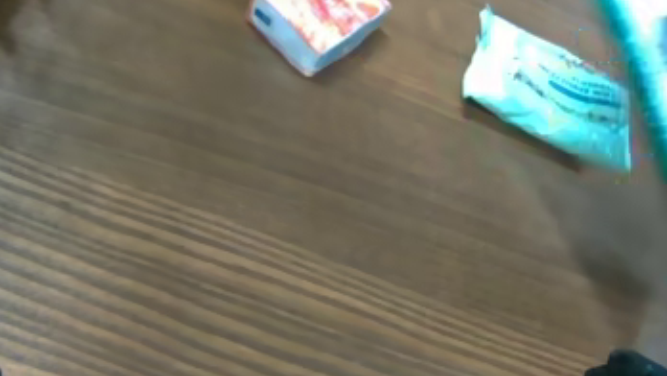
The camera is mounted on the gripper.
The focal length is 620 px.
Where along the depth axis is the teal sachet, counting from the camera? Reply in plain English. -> Seen from the camera, the teal sachet lies at a depth of 39.5 centimeters.
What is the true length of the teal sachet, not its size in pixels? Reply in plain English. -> Based on the photo, the length of the teal sachet is estimated at 12.0 centimeters.
